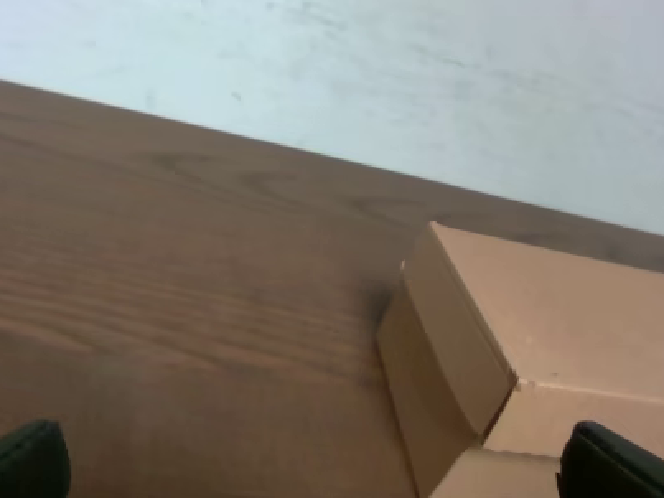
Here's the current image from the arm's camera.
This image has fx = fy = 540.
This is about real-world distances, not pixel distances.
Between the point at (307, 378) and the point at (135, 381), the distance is 104 millimetres.
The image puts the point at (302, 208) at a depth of 512 millimetres.
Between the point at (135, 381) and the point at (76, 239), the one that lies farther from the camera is the point at (76, 239).
